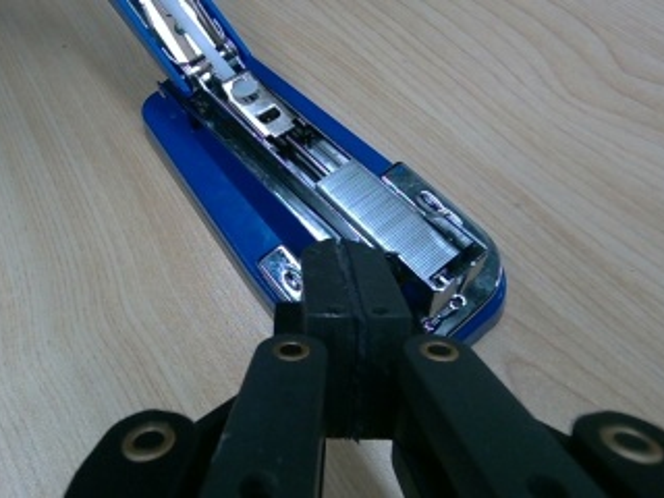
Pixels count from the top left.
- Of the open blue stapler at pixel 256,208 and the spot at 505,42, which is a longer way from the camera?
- the spot at 505,42
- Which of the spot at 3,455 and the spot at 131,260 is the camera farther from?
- the spot at 131,260
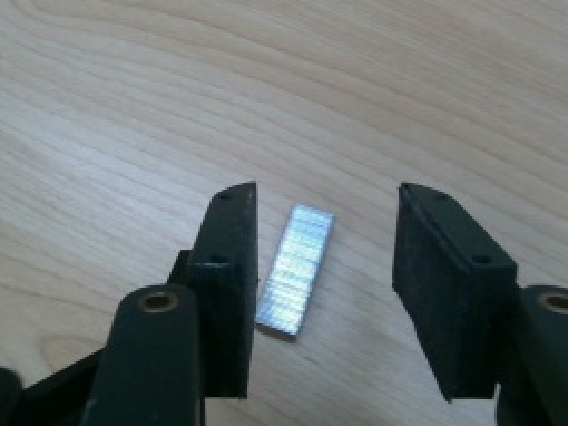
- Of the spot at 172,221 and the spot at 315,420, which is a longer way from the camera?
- the spot at 172,221
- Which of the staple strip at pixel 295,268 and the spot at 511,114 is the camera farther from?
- the spot at 511,114
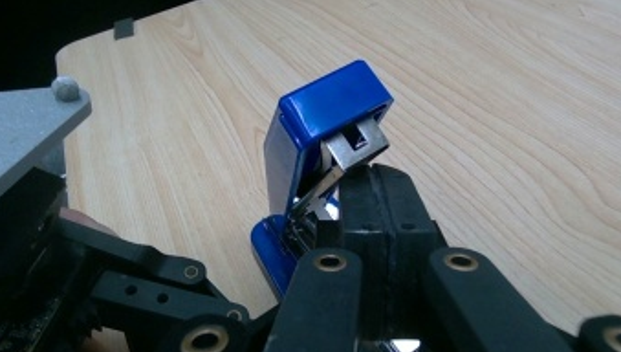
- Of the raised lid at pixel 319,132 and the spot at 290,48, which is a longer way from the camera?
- the spot at 290,48
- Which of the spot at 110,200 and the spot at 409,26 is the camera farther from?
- the spot at 409,26
